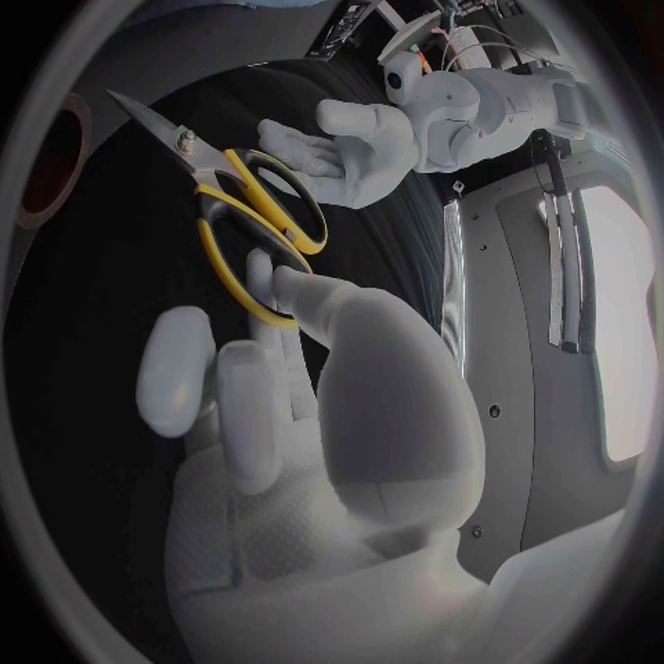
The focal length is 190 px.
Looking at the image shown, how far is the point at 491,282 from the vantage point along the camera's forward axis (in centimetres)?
135.3

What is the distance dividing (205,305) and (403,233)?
129.5 cm

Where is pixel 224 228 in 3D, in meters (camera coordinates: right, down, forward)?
(-0.306, -0.246, 0.475)

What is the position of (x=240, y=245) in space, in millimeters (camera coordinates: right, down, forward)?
(-266, -211, 509)

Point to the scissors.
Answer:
(245, 208)

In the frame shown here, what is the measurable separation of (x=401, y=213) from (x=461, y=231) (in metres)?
1.458

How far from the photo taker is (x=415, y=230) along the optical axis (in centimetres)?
139.6

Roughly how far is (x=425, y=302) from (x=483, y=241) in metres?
1.288

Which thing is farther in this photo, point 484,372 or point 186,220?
point 484,372

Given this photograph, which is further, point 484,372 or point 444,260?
point 444,260

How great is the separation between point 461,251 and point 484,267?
1.355ft

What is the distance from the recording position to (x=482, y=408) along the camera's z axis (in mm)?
966

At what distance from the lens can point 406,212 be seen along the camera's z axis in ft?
4.311

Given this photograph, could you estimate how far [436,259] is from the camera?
168.6 centimetres

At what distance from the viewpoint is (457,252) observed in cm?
184.3

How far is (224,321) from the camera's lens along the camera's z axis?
465mm

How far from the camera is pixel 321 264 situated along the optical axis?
2.335 ft

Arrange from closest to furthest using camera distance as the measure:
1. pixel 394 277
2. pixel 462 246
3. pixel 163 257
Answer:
pixel 163 257 < pixel 394 277 < pixel 462 246
